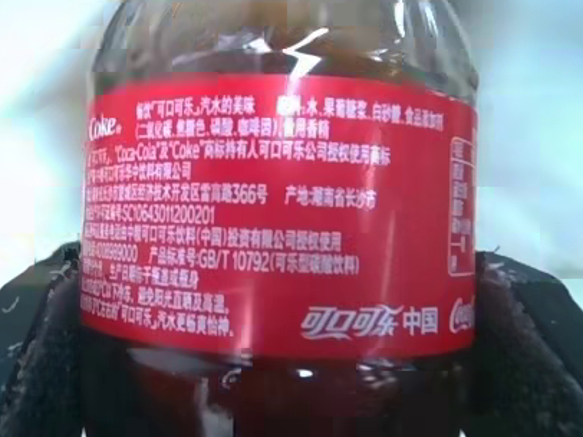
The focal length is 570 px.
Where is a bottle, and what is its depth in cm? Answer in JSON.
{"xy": [277, 259], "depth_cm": 6.5}
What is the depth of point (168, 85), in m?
0.071
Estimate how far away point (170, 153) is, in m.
0.069
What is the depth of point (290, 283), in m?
0.065
